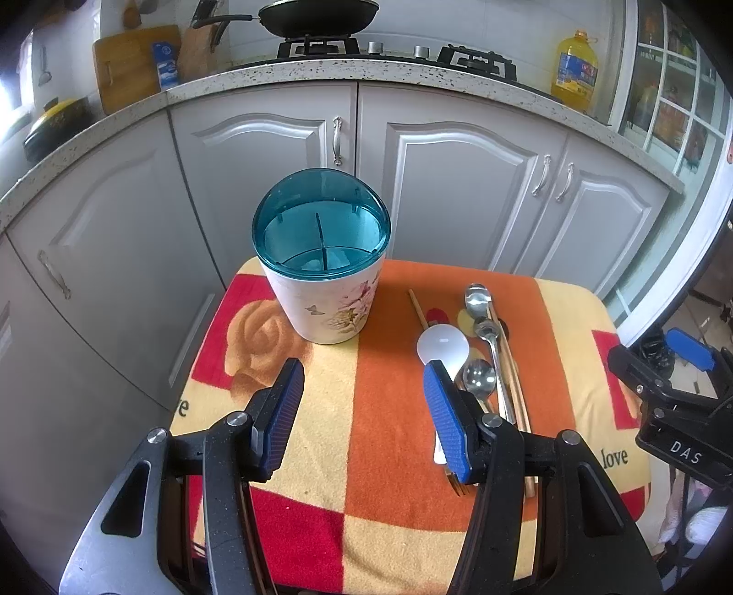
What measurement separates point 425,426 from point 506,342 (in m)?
0.143

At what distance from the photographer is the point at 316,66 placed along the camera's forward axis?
0.370 meters

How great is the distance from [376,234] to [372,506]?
0.800 feet

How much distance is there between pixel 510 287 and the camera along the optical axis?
36.5 cm

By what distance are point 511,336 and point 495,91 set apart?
42.7 cm

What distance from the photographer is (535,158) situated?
463 mm

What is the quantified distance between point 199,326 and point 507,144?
3.153 ft

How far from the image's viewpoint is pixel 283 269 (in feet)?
0.688

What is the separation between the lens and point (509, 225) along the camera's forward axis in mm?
608

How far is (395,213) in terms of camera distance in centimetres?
63.3

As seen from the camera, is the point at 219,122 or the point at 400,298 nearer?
the point at 400,298

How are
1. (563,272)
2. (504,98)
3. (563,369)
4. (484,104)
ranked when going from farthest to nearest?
(563,272)
(484,104)
(504,98)
(563,369)

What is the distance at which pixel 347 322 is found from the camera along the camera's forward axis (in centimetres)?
27.0

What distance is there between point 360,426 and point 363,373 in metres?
0.056

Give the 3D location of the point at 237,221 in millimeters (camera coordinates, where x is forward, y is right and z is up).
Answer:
(693, -335, 210)

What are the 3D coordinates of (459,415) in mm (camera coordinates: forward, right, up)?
(81, 31, -37)

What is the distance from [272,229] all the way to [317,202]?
0.057m

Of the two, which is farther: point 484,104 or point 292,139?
point 292,139

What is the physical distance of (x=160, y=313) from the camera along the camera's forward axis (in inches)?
22.96

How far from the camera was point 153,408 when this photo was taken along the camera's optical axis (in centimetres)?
54.4

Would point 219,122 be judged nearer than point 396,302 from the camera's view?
No

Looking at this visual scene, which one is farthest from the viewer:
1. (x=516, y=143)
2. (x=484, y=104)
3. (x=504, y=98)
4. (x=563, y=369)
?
(x=516, y=143)

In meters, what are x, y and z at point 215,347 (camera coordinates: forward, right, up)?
(0.289, -0.167, -0.055)
